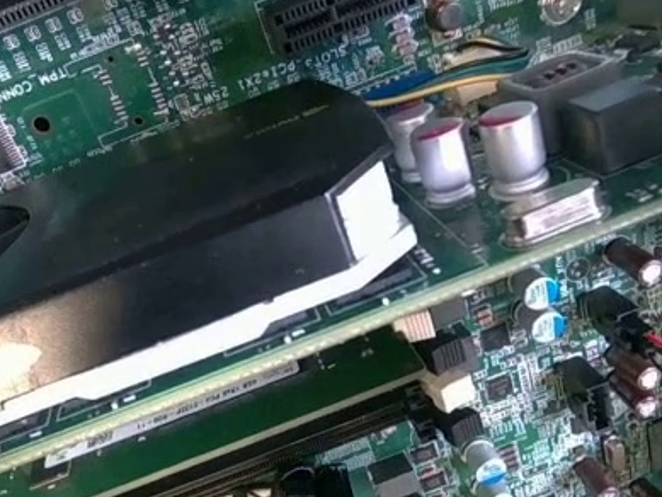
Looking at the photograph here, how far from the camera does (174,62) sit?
0.119 meters

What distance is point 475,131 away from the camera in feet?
0.277

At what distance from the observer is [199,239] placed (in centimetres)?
6.0

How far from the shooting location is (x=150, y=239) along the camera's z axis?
2.46 inches

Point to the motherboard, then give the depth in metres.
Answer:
[55,91], 0.116 metres

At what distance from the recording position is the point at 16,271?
0.217 feet

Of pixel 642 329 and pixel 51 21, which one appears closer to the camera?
pixel 51 21

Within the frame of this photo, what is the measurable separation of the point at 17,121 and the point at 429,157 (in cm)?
7.9

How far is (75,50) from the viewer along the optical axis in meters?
0.115

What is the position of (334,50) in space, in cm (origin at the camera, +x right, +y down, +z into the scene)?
(0.0, -3.6, 12.6)

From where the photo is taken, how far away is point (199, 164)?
82 millimetres

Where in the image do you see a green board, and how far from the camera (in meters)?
(118, 91), 0.119 meters

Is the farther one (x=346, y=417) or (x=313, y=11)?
(x=346, y=417)

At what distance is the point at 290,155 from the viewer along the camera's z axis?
0.236ft

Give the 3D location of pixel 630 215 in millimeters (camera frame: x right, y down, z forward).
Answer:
(28, -3, 67)

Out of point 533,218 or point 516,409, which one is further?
point 516,409

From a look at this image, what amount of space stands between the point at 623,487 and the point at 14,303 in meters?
0.184

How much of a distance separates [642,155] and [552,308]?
8.2 centimetres
